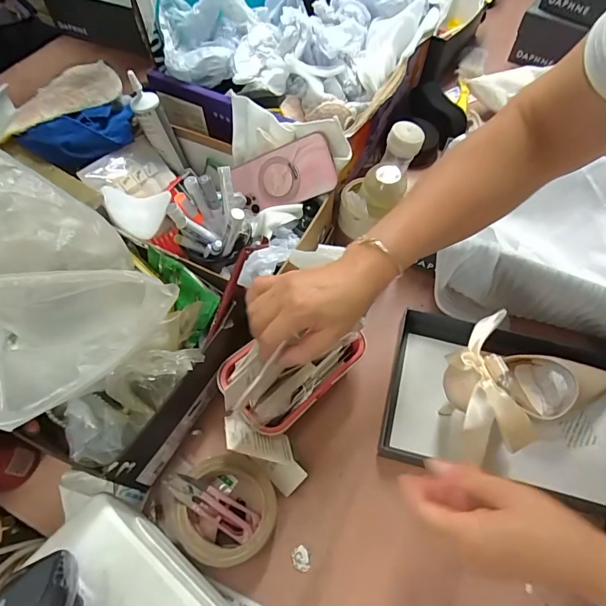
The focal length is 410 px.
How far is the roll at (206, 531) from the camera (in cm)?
42.6
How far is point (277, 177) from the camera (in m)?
0.526
